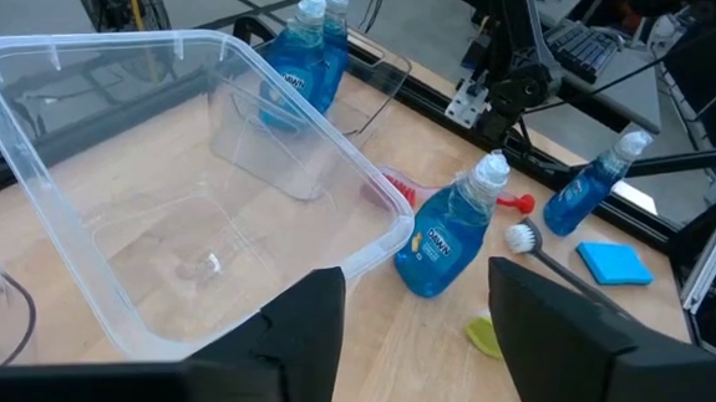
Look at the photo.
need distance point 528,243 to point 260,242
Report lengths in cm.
It's about 32.7 centimeters.
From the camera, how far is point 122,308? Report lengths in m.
0.173 meters or so.
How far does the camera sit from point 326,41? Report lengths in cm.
Close to 51.4 centimeters.
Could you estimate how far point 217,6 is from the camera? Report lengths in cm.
I'd estimate 256.2 centimeters.
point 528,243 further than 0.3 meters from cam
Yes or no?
Yes
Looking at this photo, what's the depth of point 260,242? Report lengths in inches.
Looks like 15.8 inches.
